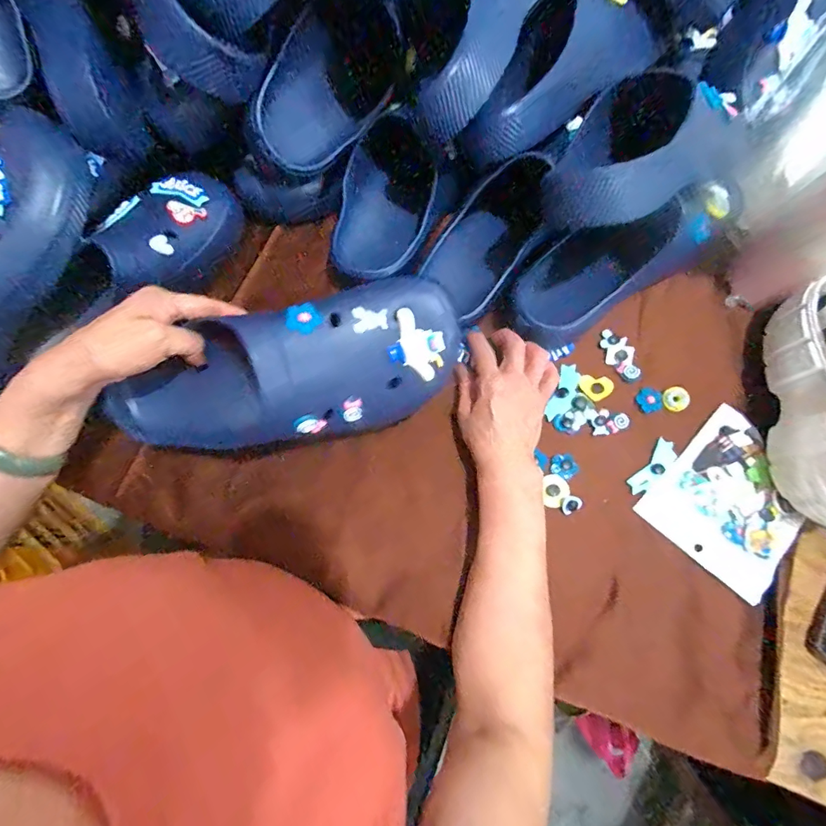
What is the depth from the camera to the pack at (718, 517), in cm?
39.9
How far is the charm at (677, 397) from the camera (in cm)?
43.4
